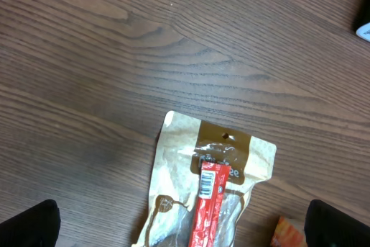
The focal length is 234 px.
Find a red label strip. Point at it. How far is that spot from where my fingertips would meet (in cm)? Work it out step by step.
Where the fingertips would meet: pixel (176, 213), depth ≈ 9.5 cm
Red label strip: pixel (215, 189), depth ≈ 26.7 cm
Ahead = object depth - fingertip depth = 26.7 - 9.5 = 17.2 cm
Right of the fingertips ≈ 4.3 cm
Down from the fingertips ≈ 3.3 cm
Straight-line distance = √(ahead² + right² + down²) = √(17.2² + 4.3² + 3.3²) = 18.0 cm
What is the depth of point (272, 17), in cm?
28.2
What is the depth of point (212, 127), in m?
0.29
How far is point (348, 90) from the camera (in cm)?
31.6
